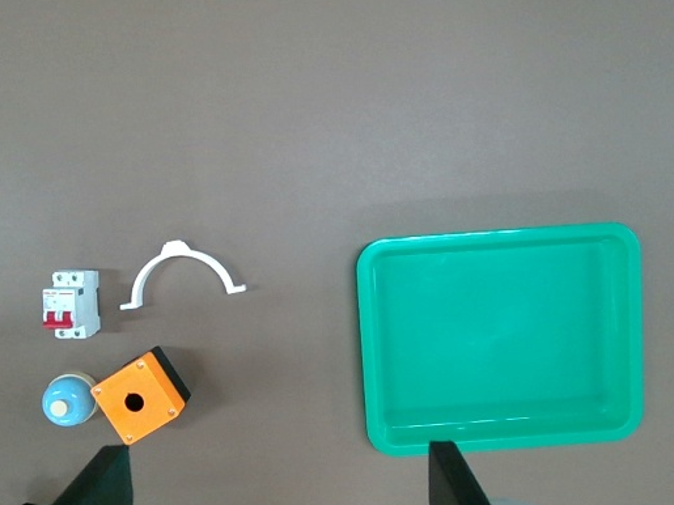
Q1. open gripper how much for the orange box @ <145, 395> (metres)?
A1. 0.088 metres

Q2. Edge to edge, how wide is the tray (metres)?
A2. 0.327 metres

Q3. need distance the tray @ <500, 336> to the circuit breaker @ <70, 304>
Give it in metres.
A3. 0.504 metres

